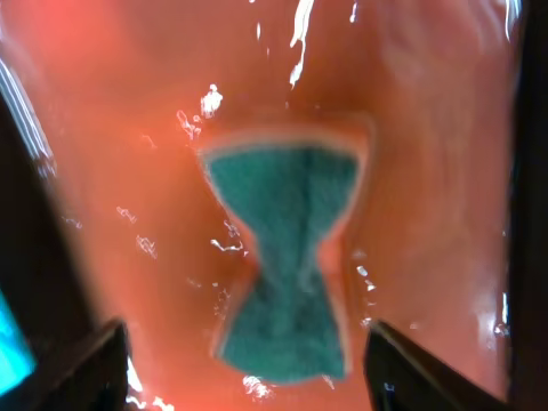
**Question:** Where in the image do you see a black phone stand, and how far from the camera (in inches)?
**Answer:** This photo doesn't show any black phone stand.

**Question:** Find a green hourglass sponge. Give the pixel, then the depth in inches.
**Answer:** (283, 274), 5 inches

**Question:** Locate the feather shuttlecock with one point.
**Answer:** I don't see any feather shuttlecock in this image.

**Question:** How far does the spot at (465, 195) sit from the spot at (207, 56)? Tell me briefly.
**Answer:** My estimate is 4 inches.

